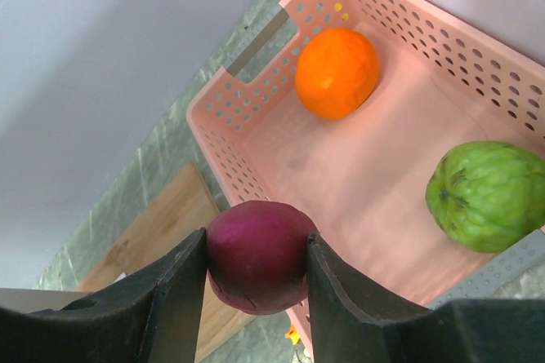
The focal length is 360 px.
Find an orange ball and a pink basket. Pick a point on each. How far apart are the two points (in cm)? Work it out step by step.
Orange ball: at (336, 73), depth ≈ 31.4 cm
Pink basket: at (424, 77), depth ≈ 31.7 cm
Difference across the image ≈ 8.0 cm
Depth difference = 31.7 - 31.4 = 0.3 cm
Distance = √(difference across the image² + depth difference²) = √(8.0² + 0.3²) = 8.0 cm
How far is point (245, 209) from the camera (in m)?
0.141
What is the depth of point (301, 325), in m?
0.228
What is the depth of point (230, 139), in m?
0.404
